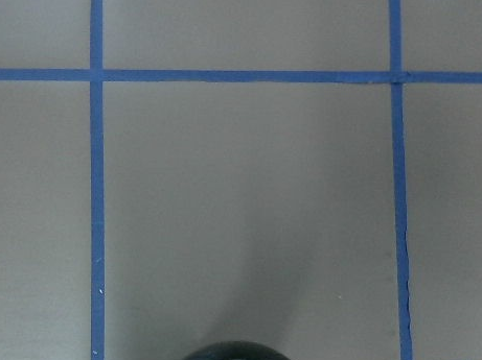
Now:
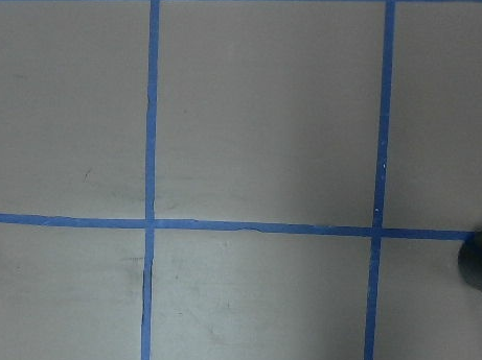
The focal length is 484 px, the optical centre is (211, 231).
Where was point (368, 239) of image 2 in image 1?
out of view
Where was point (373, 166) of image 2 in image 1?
[86, 292]
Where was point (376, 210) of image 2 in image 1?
[95, 352]
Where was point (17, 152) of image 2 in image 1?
out of view
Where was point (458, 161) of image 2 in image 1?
[197, 278]
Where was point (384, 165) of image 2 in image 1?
[100, 290]
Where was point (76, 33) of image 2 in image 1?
out of view
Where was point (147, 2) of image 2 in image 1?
out of view
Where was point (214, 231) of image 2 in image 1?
out of view
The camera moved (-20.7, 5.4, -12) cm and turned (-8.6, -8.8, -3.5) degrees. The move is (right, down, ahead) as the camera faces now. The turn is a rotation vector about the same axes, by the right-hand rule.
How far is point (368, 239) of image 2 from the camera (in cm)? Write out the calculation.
Same point in image 1: out of view, so can't triangulate
Estimated depth ≈ 50.8 cm
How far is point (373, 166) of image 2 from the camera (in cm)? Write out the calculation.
Same point in image 1: (86, 292)
Lens distortion: small
Without the rotation = (86, 292) rotated by (8.6, 8.8, 3.5) degrees = (162, 213)
Disparity in x = 162 - 373 = -211 px
Pixels from centre = 162 - 211 = -49 px
Depth = (focal length × move right - pixels from centre × move ahead) / disparity = (484 × (-20.7) - (-49) × (-12)) / (-211) = (-10018.8 - 588) / (-211) = -10606.8 / (-211) = 50.3 cm
